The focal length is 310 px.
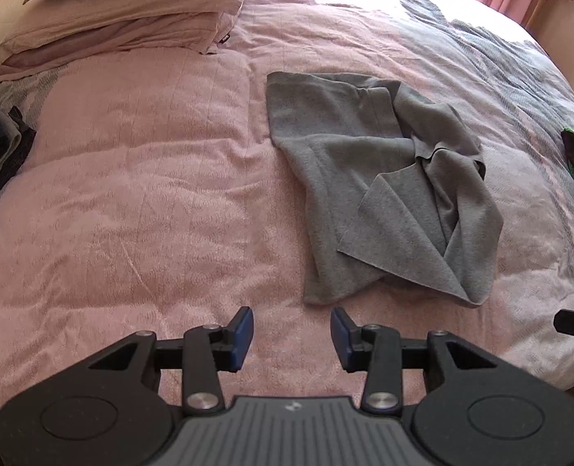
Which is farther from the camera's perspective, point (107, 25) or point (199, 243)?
point (107, 25)

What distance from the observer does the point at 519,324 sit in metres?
0.342

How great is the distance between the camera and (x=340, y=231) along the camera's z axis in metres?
0.378

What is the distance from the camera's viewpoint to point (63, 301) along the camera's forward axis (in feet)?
1.083

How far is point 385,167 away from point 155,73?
486mm

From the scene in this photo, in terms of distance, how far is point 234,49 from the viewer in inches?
23.48

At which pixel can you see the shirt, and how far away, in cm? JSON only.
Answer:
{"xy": [367, 176], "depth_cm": 42.8}

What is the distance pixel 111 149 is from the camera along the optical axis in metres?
0.462

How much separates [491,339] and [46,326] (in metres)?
0.622

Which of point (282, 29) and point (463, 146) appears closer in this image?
point (463, 146)

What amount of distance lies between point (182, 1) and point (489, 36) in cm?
100.3

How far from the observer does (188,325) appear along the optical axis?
0.326m

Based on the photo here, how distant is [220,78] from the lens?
1.755 feet

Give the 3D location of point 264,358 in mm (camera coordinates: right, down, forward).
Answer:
(-26, 138, 318)

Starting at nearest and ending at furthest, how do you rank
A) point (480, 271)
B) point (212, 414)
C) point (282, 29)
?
1. point (212, 414)
2. point (480, 271)
3. point (282, 29)

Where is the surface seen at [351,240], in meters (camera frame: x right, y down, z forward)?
(0.079, 0.009, 0.372)

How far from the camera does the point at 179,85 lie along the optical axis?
0.514 m

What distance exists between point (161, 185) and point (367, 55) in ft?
1.716
